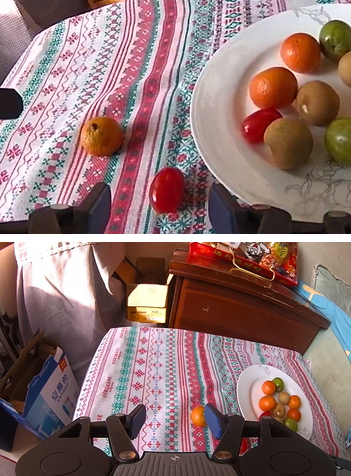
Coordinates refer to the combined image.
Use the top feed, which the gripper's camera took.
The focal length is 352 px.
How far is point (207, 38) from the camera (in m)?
0.324
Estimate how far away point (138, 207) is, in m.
0.218
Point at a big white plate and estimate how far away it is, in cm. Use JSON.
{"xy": [223, 93], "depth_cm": 24.9}
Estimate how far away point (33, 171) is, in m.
0.270
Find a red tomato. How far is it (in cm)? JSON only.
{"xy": [166, 188], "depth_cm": 20.4}
